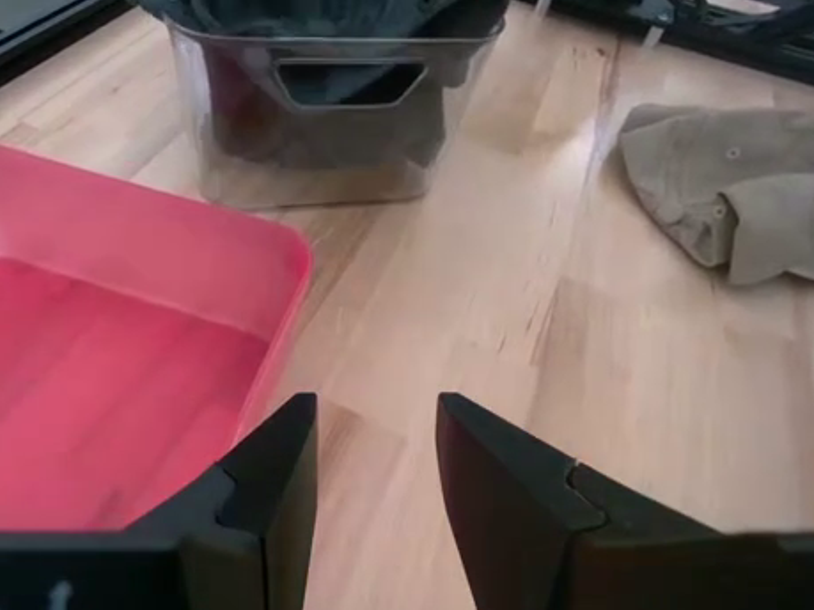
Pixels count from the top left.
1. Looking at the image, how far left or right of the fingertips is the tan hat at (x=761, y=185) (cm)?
right 25.3
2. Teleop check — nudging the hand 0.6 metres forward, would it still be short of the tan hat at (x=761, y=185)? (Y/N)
N
